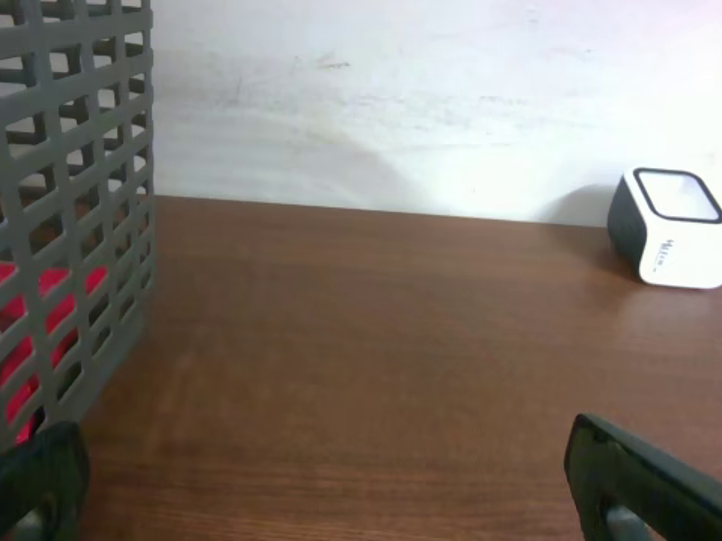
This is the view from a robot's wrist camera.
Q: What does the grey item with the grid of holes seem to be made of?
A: Plastic
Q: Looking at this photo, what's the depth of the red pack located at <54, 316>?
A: From the lens, the red pack located at <54, 316> is about 0.231 meters away.
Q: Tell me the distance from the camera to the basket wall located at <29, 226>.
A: The distance between the lens and the basket wall located at <29, 226> is 0.190 meters.
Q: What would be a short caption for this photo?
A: Grey basket and small white device on a table
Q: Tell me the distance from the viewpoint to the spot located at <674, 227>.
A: The distance from the camera to the spot located at <674, 227> comes out to 0.491 meters.
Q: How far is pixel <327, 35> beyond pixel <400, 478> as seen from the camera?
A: The difference in camera distance, pixel <327, 35> minus pixel <400, 478>, is 0.249 meters.
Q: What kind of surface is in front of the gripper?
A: It is a dark brown surface with a wood-grain look, set against a whitish wall.
